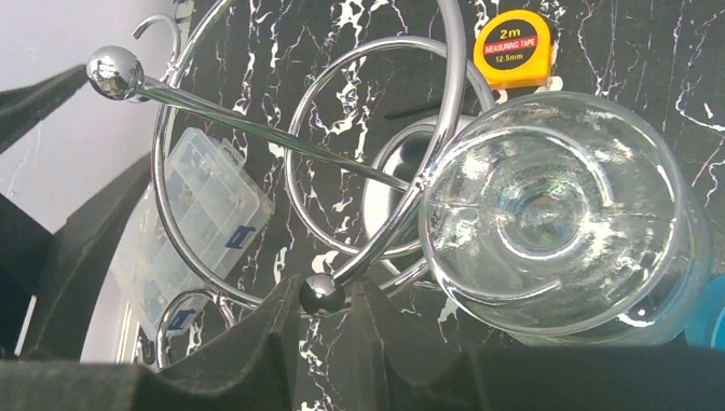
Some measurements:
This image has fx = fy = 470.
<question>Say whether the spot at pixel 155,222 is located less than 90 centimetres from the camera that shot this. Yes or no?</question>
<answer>Yes.</answer>
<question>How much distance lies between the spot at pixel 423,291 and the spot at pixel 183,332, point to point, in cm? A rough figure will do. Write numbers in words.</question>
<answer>Twenty-nine centimetres.</answer>
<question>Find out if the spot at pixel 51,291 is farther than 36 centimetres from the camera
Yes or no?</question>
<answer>No.</answer>
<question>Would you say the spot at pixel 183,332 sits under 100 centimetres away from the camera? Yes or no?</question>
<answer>Yes.</answer>
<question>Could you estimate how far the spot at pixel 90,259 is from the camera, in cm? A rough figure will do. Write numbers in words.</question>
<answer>Twenty-one centimetres.</answer>
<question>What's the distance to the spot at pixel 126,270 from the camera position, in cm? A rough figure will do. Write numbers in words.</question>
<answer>Fifty-two centimetres.</answer>
